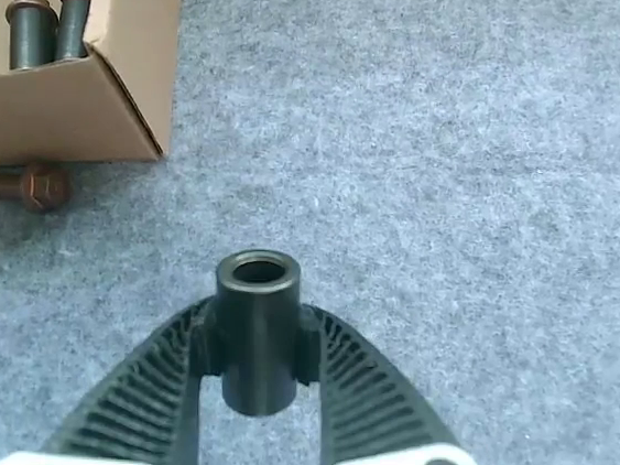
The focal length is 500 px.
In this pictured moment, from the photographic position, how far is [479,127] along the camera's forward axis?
0.20 m

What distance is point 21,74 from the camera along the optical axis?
0.15 m

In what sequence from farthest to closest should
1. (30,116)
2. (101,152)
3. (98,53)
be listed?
(101,152) > (30,116) > (98,53)

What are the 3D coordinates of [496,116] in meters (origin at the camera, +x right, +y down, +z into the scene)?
(0.075, -0.047, 0.198)

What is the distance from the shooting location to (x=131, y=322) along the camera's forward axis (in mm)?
180

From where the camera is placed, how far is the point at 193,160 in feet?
0.66

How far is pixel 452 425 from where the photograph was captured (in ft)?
0.52

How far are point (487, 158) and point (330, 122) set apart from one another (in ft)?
0.21

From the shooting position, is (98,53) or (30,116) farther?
(30,116)

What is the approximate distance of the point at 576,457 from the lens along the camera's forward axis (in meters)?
0.15

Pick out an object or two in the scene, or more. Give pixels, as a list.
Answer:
- sleeve (257, 337)

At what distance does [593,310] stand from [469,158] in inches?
2.71

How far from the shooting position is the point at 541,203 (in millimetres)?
183

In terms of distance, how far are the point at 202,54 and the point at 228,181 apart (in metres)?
0.06

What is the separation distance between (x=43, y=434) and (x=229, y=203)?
3.95 inches

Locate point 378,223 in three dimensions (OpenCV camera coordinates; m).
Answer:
(0.025, -0.004, 0.185)

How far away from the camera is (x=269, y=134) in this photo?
202 millimetres

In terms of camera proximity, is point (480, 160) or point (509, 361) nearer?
point (509, 361)
